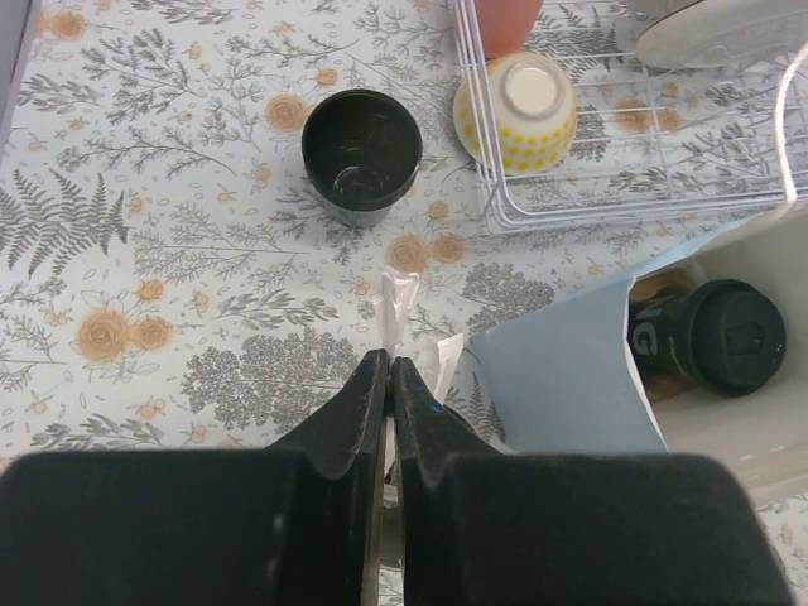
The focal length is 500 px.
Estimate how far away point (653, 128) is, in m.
0.52
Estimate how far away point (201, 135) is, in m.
0.47
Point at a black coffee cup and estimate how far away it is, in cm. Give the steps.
Location: (716, 335)
Opposite edges: (707, 283), (707, 389)
Apparent size = 389 - 283 = 106 px
Physical size ≈ 7.9 cm
Distance = focal length × physical size / apparent size = 500 × 7.9 / 106 = 37.3 cm
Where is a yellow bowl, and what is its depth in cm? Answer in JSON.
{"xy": [532, 87], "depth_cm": 43.0}
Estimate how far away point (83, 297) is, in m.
0.43
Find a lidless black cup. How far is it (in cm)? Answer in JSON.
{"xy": [362, 148], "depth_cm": 42.8}
